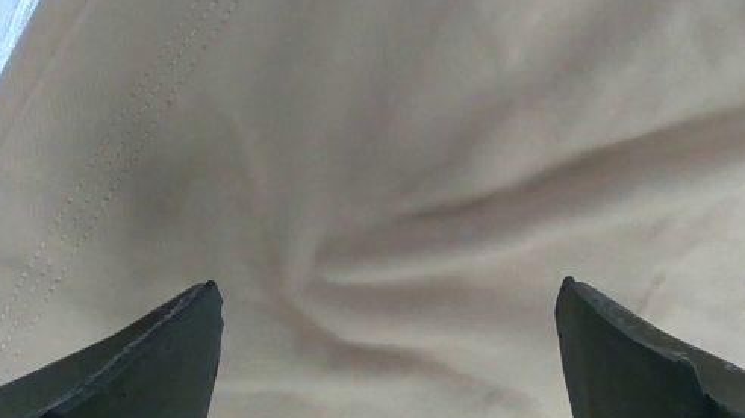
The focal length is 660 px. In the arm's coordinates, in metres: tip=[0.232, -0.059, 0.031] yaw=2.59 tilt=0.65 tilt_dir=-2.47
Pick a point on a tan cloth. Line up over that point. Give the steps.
Tan cloth: pixel (408, 84)
Going straight down, the gripper lands at: (366, 264)
Error right in the picture ≈ 0.011 m
Error up in the picture ≈ 0.047 m
Picture right, in the arm's axes = (cos(yaw), sin(yaw)) = (cos(2.59), sin(2.59)) = (-0.852, 0.524)
Picture up, in the arm's axes = (-sin(yaw), cos(yaw)) = (-0.524, -0.852)
Move = error right * picture right + error up * picture up = 0.011 * (-0.852, 0.524) + 0.047 * (-0.524, -0.852) = (-0.034, -0.034) m
Target = tip + move = (0.232, -0.059) + (-0.034, -0.034) = (0.198, -0.093) m
Length of the move = sqrt((-0.034)^2 + (-0.034)^2) = 0.048 m
Lined up before the move (within 0.02 m)? 0.048 >= 0.02, so no
